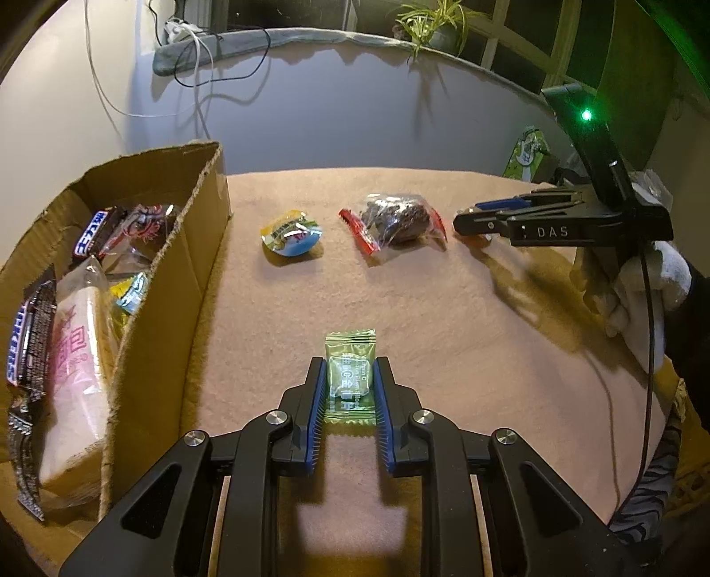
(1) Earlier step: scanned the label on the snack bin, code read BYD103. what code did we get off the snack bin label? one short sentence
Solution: The snack bin label code was BYD103.
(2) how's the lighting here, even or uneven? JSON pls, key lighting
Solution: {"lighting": "uneven"}
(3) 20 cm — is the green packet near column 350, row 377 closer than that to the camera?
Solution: Yes.
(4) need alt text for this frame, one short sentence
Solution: Wrist-camera view of a work surface with wrapped snacks, a cardboard box on the left and a second black gripper on the right.
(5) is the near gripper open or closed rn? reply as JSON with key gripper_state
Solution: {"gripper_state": "closed"}
